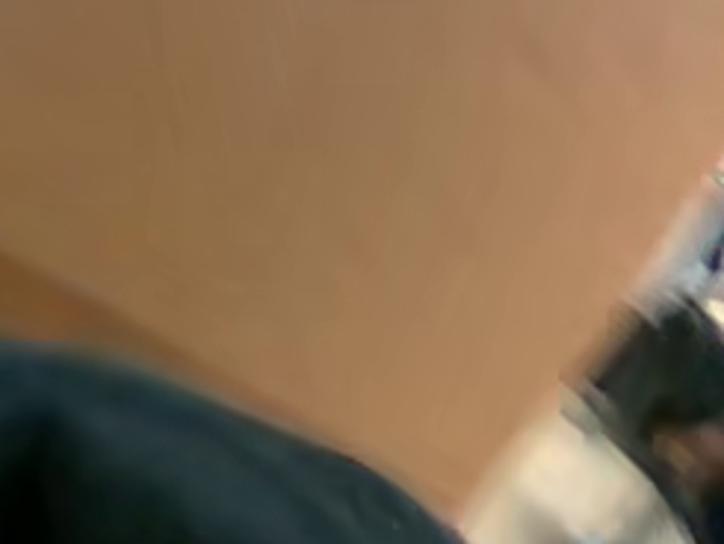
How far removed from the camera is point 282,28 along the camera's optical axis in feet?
2.923

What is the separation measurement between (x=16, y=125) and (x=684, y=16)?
24.98 inches

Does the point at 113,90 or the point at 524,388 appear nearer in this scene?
the point at 113,90

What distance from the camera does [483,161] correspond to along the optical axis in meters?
0.922

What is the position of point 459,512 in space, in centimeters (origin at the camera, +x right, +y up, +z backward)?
(10.7, -26.8, -106.0)

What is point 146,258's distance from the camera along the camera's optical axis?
97.6 centimetres

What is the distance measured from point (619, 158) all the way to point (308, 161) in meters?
0.293

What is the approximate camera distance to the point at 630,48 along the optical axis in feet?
2.885

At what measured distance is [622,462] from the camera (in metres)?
2.662

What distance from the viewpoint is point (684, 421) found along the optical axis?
259.2 cm

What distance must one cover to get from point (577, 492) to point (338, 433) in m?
1.782

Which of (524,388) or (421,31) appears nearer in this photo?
(421,31)

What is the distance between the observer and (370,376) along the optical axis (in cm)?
100.8

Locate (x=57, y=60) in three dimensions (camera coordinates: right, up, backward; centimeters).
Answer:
(-29.2, 20.1, -91.3)

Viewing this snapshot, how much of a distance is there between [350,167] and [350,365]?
8.33 inches

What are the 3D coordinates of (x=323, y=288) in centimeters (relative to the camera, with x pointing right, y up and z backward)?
(-4.1, -1.7, -97.6)

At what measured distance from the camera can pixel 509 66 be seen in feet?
2.922

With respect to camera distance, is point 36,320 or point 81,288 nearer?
point 36,320

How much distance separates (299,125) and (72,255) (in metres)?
0.274

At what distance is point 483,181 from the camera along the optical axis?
3.048 feet

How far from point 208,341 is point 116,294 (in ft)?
0.350
